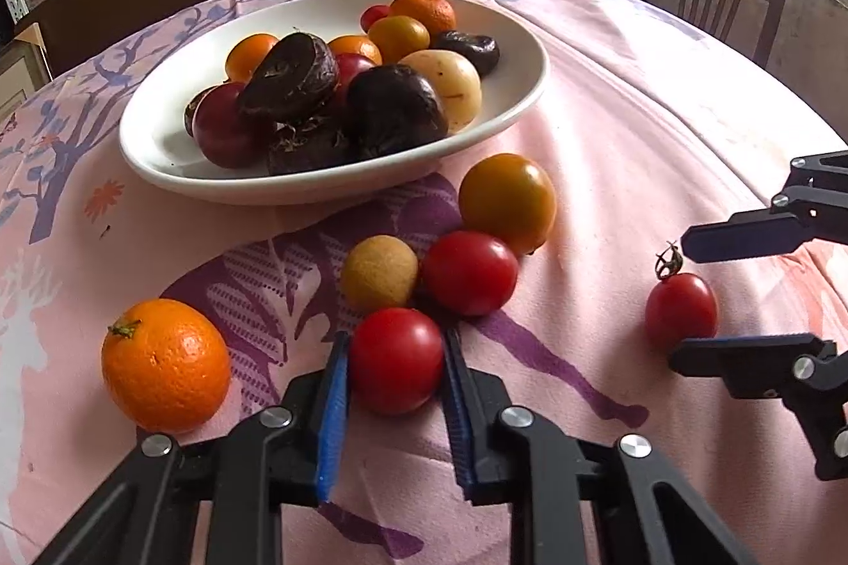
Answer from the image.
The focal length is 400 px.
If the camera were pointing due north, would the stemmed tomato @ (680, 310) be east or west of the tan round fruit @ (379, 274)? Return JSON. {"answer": "east"}
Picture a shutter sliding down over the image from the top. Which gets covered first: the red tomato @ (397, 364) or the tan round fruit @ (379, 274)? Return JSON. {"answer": "the tan round fruit"}
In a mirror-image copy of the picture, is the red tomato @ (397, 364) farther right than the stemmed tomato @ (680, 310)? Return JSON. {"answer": "yes"}
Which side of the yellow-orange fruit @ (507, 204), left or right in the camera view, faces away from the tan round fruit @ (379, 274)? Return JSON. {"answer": "right"}
